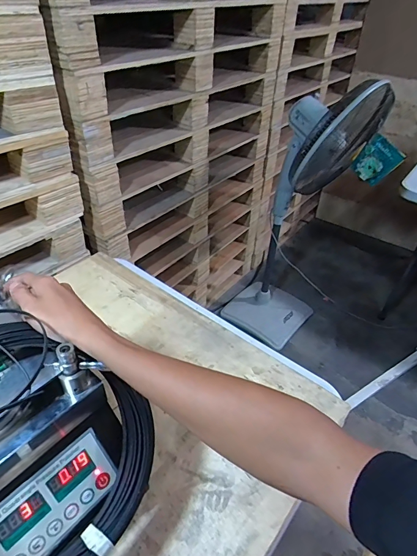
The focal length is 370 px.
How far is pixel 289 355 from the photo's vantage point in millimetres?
1801

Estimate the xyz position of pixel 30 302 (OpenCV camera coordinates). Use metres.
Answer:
(-0.205, 0.029, 0.424)

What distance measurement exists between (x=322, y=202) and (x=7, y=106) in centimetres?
221.8

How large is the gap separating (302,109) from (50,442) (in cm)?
118.6

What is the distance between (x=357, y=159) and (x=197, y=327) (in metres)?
0.819

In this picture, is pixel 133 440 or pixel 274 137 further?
pixel 274 137

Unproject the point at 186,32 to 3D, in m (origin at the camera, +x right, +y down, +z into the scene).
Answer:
(-0.064, -0.731, 1.093)

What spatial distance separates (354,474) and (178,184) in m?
1.252

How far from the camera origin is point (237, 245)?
6.665 feet

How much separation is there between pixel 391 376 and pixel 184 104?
146.4cm

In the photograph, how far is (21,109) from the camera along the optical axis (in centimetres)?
83.4

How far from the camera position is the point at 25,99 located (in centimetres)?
83.0

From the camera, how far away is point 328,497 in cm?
28.0

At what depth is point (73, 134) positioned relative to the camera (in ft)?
3.185

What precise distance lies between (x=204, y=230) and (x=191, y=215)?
0.391 ft

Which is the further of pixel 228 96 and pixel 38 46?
pixel 228 96

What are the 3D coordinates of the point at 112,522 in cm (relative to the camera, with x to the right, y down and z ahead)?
(-11.2, 28.6, 43.0)

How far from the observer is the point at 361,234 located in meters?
2.727

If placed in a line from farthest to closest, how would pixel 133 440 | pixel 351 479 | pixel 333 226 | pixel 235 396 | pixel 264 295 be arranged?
1. pixel 333 226
2. pixel 264 295
3. pixel 133 440
4. pixel 235 396
5. pixel 351 479

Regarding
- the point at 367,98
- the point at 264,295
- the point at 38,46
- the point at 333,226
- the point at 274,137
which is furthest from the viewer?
the point at 333,226

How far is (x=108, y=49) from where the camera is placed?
1.252m

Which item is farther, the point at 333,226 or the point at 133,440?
the point at 333,226

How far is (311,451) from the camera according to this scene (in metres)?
0.298
